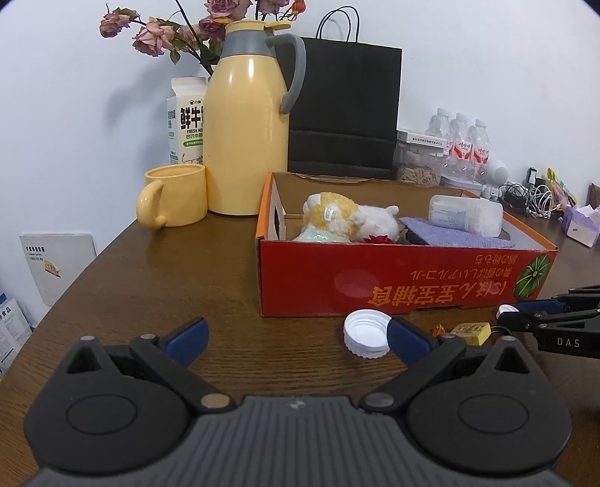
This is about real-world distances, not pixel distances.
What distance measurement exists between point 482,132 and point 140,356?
2.687 ft

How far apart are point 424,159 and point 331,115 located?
0.212 metres

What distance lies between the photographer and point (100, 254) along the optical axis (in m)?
0.297

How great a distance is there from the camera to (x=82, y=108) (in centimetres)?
52.3

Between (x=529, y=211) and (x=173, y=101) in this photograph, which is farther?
(x=529, y=211)

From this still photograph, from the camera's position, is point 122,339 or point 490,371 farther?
point 122,339

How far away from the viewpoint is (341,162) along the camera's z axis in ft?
1.768

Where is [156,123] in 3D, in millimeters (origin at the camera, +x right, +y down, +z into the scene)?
(-350, -313, 574)

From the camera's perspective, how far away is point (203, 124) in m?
0.384

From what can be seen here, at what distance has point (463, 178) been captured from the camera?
582 millimetres

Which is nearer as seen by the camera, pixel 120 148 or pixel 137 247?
pixel 137 247

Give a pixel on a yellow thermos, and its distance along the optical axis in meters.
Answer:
(246, 120), 0.361 meters

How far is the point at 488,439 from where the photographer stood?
38 millimetres

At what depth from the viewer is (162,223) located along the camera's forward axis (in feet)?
1.191

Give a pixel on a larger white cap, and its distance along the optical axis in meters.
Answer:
(365, 337), 0.188 meters

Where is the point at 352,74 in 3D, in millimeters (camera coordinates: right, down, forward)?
(105, -342, 462)

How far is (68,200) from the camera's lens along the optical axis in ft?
2.086

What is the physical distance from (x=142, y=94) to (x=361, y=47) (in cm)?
52.1

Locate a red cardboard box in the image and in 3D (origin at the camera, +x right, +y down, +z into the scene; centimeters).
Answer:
[394, 284], at (7.6, 2.7, 21.2)

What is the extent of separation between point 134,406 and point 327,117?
54.9cm

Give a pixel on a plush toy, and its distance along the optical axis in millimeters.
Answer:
(345, 219), 263 millimeters
